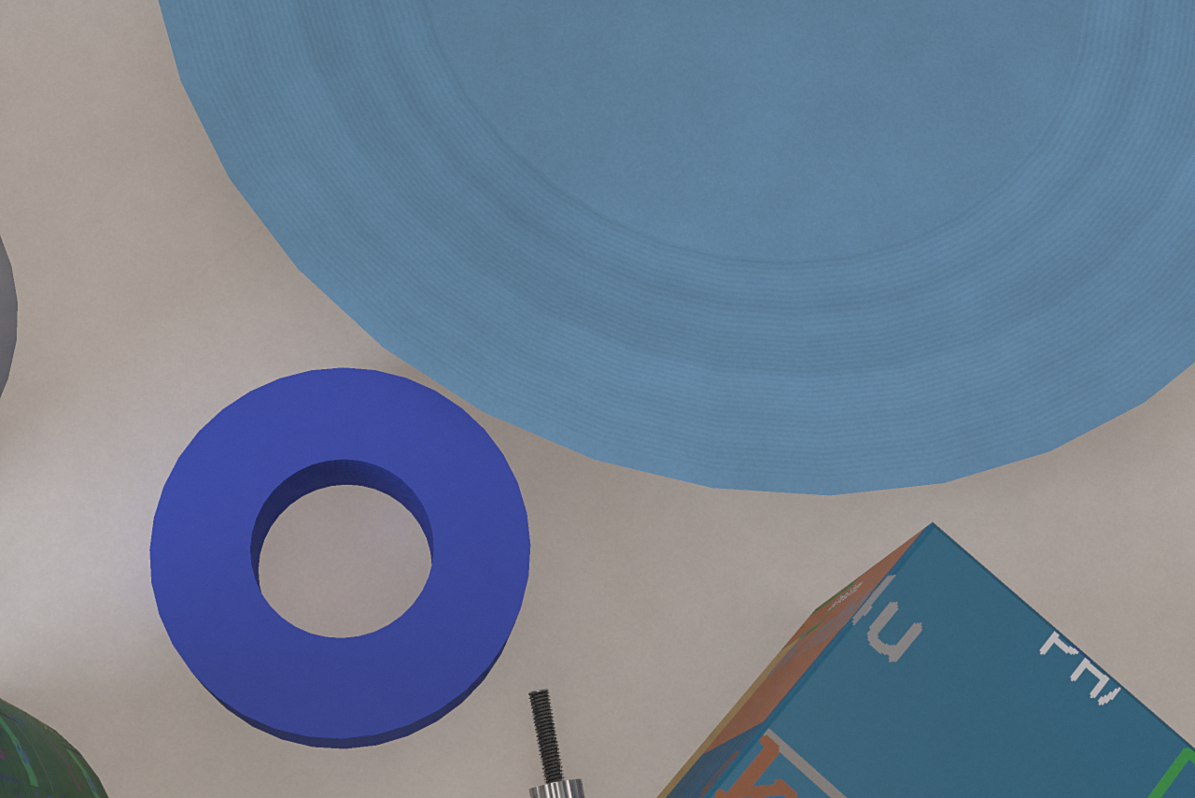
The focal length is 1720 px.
Check which of the point at x=1002, y=739 and the point at x=367, y=78 is farther from the camera.
=> the point at x=367, y=78
Q: distance between the bolt at pixel x=550, y=752 and the point at x=367, y=78?
=> 135 mm
For this image, is the camera closer to the point at x=1120, y=693 or not, when compared with the bolt at pixel x=550, y=752?
=> yes
Length of the straight line joining the point at x=426, y=368 and the point at x=944, y=505?
=> 106 mm
If you stretched a string from the point at x=838, y=598 straight to the point at x=1002, y=739, how long would it be?
=> 56 mm
Compute the depth of the point at x=195, y=197 in camera coordinates.
=> 338 mm
How far from the point at x=195, y=197 is the point at x=1120, y=693?
=> 197 mm
What distance is the point at x=944, y=505 from the camera at?
=> 337 mm
